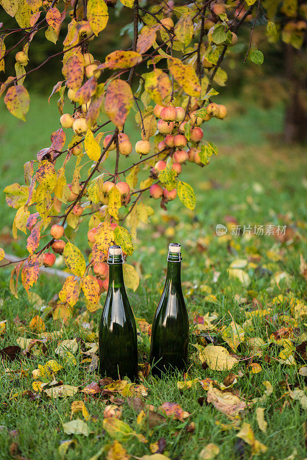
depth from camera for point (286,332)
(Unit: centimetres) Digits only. 145
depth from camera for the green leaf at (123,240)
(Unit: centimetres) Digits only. 125
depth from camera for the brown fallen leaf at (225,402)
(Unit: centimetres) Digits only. 120
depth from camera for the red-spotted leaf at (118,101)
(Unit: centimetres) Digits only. 102
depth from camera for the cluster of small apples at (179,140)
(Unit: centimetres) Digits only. 130
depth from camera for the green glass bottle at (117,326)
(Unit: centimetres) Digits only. 128
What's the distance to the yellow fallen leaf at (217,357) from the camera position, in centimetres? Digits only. 132
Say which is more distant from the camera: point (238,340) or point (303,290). point (303,290)
